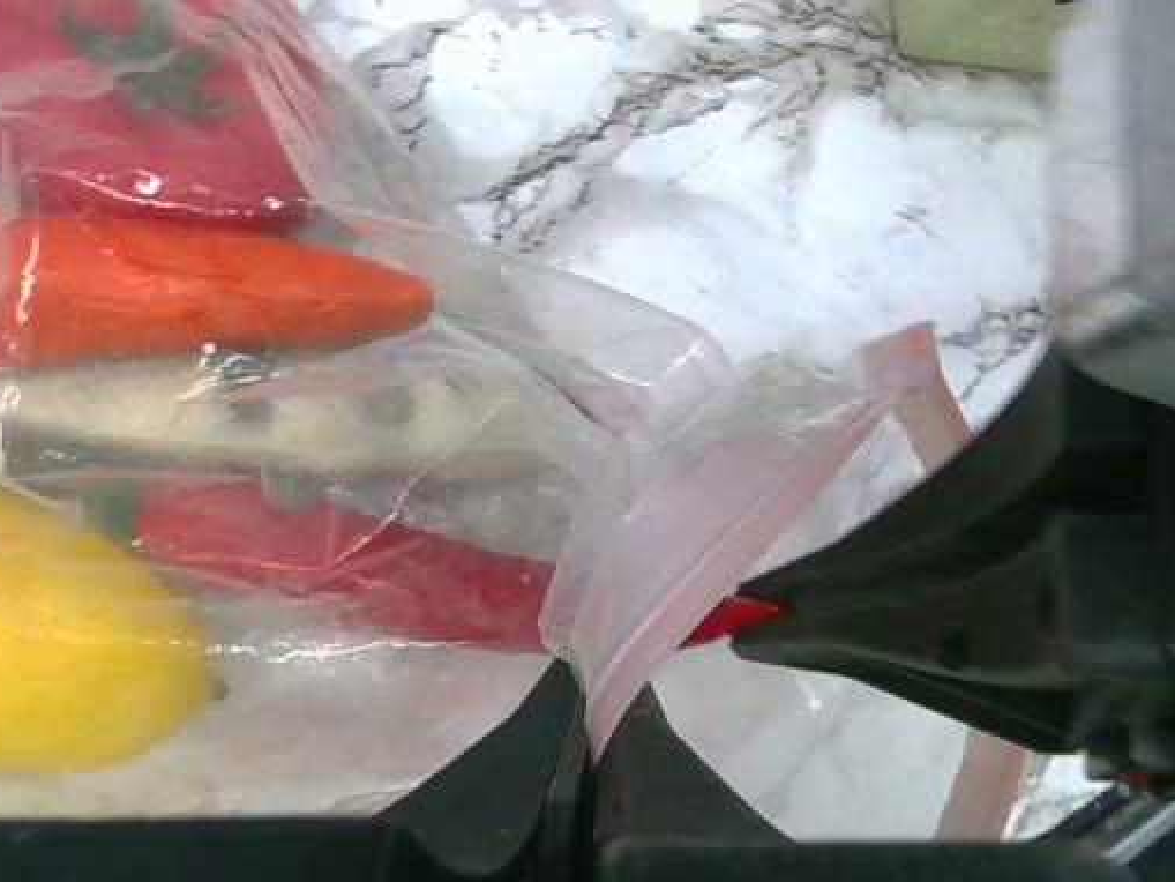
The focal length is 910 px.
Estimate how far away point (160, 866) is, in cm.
3.3
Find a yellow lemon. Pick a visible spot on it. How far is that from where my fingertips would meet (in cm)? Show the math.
Where the fingertips would meet: pixel (597, 677), depth ~ 14.9 cm
Yellow lemon: pixel (31, 643), depth ~ 22.9 cm
Forward = object depth - fingertip depth = 22.9 - 14.9 = 8.0 cm
Right of the fingertips ~ -14.8 cm
Down from the fingertips ~ 0.2 cm
Total distance = sqrt(forward**2 + right**2 + down**2) = sqrt(8.0**2 + (-14.8)**2 + 0.2**2) = 16.8 cm
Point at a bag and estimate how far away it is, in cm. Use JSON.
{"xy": [469, 299], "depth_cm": 28.2}
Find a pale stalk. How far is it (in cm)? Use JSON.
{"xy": [238, 414], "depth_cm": 25.3}
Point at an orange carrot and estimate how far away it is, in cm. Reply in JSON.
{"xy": [148, 287], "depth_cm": 23.3}
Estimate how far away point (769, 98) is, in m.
0.320
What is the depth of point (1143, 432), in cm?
11.8
